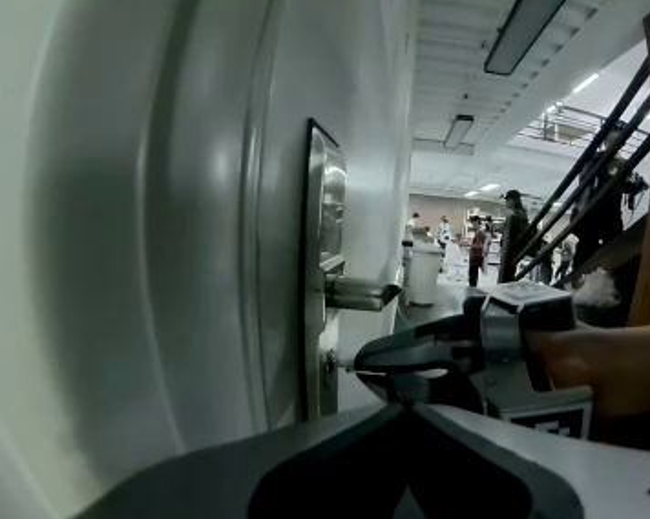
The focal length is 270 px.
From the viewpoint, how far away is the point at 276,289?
16.8 centimetres

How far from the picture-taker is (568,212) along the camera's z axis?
1624mm

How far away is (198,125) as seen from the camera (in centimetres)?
8.8

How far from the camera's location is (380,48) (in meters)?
0.406

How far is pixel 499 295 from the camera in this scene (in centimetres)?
20.0

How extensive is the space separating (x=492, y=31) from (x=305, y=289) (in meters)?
2.460

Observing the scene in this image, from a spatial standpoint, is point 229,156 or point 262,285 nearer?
point 229,156

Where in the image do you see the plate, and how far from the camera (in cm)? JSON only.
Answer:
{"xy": [325, 262], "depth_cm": 21.5}

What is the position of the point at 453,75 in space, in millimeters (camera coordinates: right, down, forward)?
(1175, -1866, 2264)

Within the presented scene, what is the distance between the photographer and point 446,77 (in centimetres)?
234.0

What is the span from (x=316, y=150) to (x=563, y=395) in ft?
0.750

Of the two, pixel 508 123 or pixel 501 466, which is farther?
pixel 508 123

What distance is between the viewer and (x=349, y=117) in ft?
0.948

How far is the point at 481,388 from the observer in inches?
5.62

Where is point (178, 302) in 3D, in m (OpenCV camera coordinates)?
(-0.049, 0.014, 0.091)

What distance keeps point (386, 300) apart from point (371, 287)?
16mm

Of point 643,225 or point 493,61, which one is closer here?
point 643,225

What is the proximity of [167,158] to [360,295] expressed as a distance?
6.63 inches
